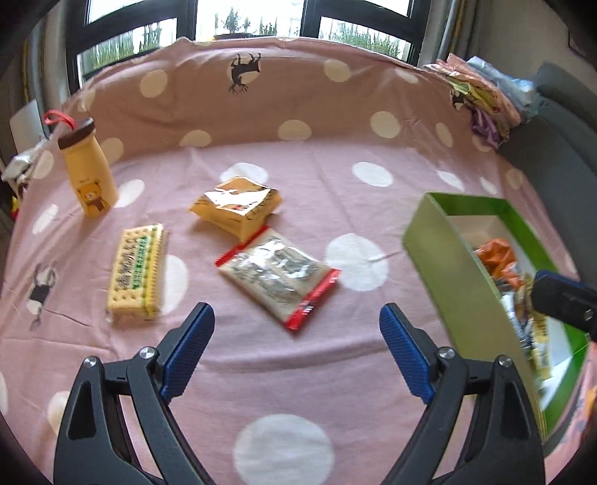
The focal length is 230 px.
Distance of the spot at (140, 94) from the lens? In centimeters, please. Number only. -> 31.1
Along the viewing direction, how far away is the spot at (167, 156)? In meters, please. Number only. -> 0.340
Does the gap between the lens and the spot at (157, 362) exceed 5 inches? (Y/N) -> N
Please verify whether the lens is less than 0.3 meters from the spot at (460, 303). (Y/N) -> Y
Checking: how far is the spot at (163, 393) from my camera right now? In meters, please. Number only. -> 0.053
